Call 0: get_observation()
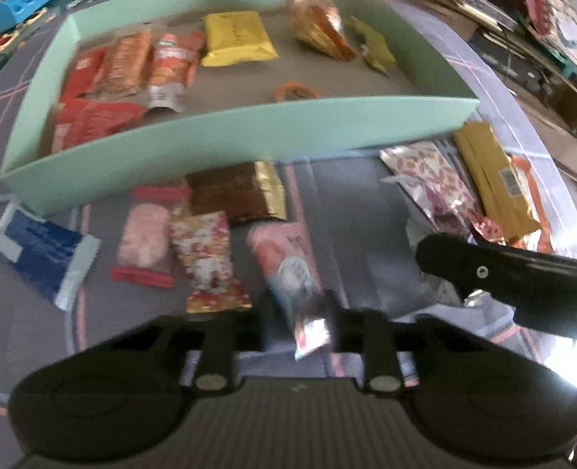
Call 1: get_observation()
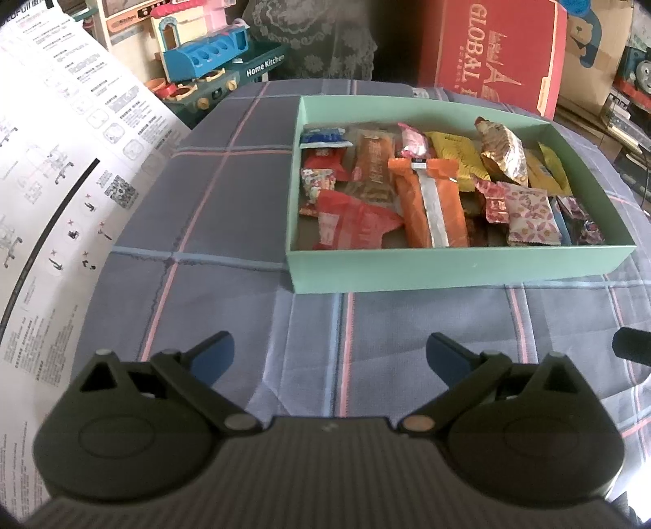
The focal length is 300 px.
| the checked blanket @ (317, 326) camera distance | 23 cm. |
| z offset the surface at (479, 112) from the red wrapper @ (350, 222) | 9 cm. |
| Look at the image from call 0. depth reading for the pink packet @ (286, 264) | 14 cm. |
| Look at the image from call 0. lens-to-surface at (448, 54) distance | 34 cm. |
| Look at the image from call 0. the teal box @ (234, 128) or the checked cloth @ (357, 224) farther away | The checked cloth. |
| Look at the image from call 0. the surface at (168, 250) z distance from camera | 17 cm. |
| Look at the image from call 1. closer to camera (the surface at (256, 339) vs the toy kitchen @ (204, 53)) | The surface at (256, 339). |
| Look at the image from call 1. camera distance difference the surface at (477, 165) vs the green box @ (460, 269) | 9 cm. |
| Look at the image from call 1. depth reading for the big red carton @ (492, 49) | 47 cm. |
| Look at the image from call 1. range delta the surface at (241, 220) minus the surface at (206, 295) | 5 cm. |
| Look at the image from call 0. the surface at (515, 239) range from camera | 20 cm. |
